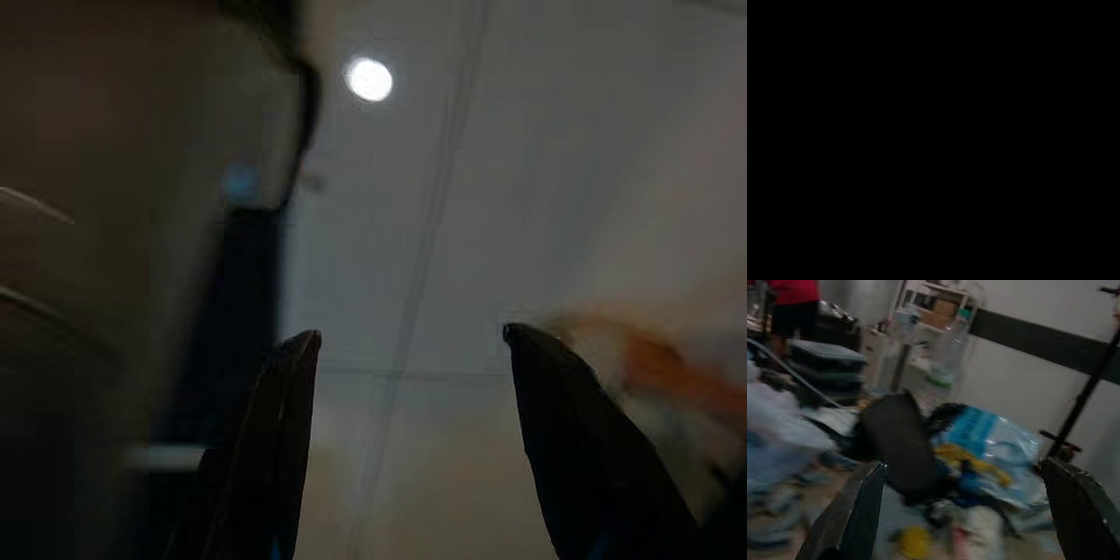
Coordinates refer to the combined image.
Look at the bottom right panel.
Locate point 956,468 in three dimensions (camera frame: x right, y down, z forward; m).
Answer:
(0.030, 0.063, 0.369)

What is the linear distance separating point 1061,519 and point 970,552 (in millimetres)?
233

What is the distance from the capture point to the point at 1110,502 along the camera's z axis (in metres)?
0.075

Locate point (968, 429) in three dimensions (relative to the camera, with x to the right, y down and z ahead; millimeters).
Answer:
(53, 14, 420)

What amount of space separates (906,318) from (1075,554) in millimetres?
688

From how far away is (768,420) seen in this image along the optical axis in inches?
10.68

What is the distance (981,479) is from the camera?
36.5cm

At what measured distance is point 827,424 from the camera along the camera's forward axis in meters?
0.435

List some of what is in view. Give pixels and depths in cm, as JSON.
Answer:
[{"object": "small yellow cap", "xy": [900, 541], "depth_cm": 29.4}]

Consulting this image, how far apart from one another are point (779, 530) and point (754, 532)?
0.020 m

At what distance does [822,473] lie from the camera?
0.364 meters

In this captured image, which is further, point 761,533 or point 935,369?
point 935,369

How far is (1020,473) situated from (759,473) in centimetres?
33.3

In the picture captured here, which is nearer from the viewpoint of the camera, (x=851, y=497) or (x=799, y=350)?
(x=851, y=497)

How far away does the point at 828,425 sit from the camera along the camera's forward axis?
0.432m

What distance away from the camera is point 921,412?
0.435 metres

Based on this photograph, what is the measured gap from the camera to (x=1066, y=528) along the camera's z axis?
0.286ft

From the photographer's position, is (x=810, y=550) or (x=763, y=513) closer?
(x=810, y=550)
